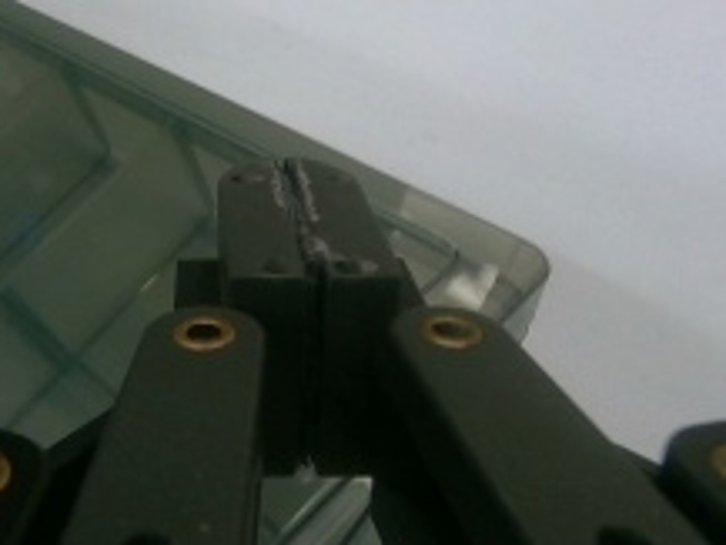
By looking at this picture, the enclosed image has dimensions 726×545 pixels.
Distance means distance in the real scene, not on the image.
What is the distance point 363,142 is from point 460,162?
30mm

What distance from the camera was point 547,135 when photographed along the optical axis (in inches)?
8.92

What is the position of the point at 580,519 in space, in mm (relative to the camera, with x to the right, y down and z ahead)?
(15, 18, 56)

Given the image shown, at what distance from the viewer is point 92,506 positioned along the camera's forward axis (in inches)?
2.02

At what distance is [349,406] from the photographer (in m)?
0.09

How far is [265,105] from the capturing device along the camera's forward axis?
239mm

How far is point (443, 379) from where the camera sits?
0.233ft

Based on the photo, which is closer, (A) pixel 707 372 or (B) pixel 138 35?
(A) pixel 707 372

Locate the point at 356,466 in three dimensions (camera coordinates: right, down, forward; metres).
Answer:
(-0.001, 0.022, 0.086)

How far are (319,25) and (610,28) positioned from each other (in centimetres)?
9.5

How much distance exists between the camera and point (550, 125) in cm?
22.8

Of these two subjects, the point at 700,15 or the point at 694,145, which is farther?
the point at 700,15

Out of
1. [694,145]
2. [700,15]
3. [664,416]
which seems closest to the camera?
[664,416]

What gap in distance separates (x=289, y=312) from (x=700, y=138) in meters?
0.18

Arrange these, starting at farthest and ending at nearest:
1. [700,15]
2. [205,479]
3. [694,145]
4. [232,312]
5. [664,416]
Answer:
1. [700,15]
2. [694,145]
3. [664,416]
4. [232,312]
5. [205,479]

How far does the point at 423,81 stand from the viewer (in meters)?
0.24

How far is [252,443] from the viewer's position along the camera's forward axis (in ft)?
0.20

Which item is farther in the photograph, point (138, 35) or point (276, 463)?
point (138, 35)

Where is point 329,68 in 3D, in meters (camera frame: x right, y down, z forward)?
(-0.012, -0.070, 0.248)

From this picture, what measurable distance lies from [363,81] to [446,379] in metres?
0.19

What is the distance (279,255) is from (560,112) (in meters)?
0.17

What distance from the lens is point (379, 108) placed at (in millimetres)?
236
